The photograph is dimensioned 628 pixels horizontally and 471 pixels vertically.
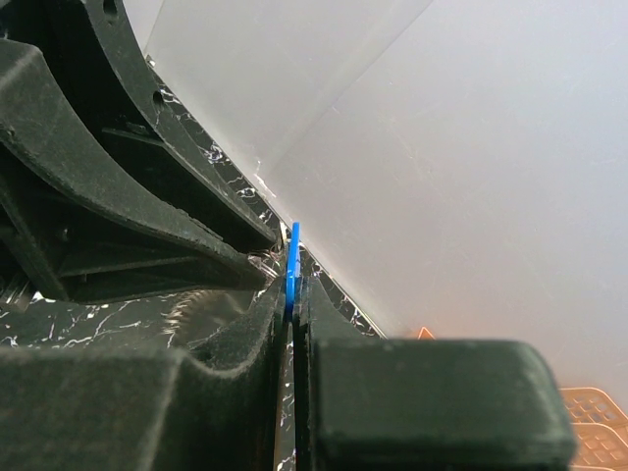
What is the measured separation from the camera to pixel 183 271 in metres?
0.16

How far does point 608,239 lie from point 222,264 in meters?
0.64

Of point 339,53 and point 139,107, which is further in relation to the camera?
point 339,53

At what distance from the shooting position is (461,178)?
2.141 feet

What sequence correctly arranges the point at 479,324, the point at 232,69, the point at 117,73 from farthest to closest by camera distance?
the point at 232,69, the point at 479,324, the point at 117,73

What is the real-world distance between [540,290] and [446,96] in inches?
14.28

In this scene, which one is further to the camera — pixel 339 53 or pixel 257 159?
pixel 257 159

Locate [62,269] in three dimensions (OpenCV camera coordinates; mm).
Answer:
(-90, 11, 137)

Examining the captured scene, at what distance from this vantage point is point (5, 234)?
0.383ft

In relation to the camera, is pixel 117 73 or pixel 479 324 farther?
pixel 479 324

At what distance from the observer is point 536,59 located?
0.55 m

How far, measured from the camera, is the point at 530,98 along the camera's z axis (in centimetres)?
57.0

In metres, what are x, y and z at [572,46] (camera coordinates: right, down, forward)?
(0.356, -0.266, 0.527)

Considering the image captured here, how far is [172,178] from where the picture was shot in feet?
0.49

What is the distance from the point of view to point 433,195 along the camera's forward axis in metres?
0.68

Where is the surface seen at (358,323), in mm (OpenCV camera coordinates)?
(88, 170, 779)

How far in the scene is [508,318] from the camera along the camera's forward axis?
0.69 m

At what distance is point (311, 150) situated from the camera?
76.1 centimetres

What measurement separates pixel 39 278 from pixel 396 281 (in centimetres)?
69.1

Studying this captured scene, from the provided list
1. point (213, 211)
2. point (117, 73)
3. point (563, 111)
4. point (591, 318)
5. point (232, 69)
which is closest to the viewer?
point (117, 73)

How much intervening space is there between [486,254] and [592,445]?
1.098 ft

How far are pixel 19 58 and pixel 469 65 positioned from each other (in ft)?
2.07

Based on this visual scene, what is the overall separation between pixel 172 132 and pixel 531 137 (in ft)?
1.96
